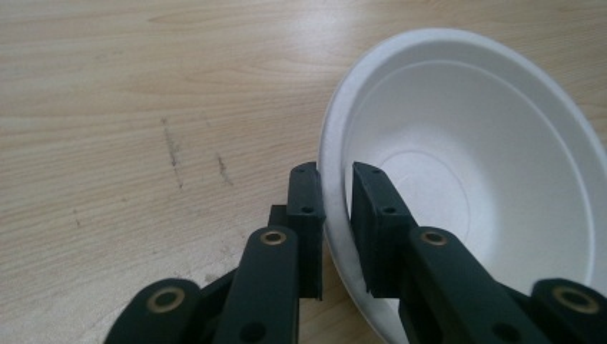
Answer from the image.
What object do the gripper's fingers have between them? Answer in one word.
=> Bowl
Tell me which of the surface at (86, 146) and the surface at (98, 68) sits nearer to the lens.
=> the surface at (86, 146)
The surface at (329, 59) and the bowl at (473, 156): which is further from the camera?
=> the surface at (329, 59)
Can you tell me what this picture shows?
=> A black robot gripper has its two fingers on either side of the rim of an empty white bowl on a light wood-grain surface.
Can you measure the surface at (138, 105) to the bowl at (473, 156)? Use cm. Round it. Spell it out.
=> nineteen centimetres
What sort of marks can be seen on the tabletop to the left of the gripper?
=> Small dark scuffs or scratches
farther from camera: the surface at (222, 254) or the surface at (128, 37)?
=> the surface at (128, 37)
